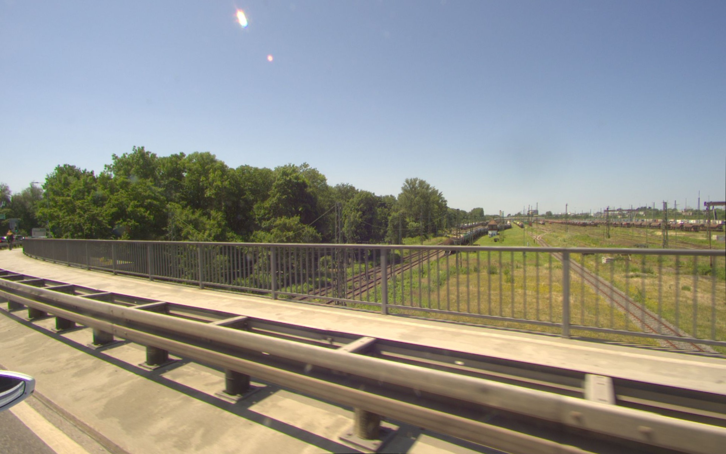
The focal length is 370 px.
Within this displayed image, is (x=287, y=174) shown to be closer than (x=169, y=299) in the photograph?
No

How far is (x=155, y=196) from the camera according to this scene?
187ft

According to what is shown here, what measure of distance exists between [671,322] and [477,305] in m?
17.5

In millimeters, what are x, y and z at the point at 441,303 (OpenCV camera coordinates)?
(9064, 7791, 43265)

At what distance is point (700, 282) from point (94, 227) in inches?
3246

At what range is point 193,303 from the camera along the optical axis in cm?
672

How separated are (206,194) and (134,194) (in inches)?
474

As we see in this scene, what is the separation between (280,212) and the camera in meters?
74.9

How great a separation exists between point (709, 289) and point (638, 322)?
23945 millimetres

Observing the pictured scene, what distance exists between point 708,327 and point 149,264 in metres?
42.5

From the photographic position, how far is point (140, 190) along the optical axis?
5550cm

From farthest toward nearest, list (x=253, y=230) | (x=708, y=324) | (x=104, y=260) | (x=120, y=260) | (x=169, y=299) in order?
(x=253, y=230), (x=708, y=324), (x=104, y=260), (x=120, y=260), (x=169, y=299)

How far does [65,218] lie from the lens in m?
44.2

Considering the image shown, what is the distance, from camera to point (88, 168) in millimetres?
67165

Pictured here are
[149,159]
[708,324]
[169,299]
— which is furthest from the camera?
[149,159]

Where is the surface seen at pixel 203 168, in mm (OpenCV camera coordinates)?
(-31066, -12149, 72359)

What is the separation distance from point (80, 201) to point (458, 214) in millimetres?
57860

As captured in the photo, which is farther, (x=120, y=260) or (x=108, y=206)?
(x=108, y=206)

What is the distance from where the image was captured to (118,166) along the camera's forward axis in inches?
2711

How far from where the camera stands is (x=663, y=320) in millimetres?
36145

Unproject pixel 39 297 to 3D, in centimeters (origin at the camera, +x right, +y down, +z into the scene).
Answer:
(-444, 84, 508)

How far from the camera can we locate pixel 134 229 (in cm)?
4916

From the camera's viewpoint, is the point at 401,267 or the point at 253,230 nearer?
the point at 401,267
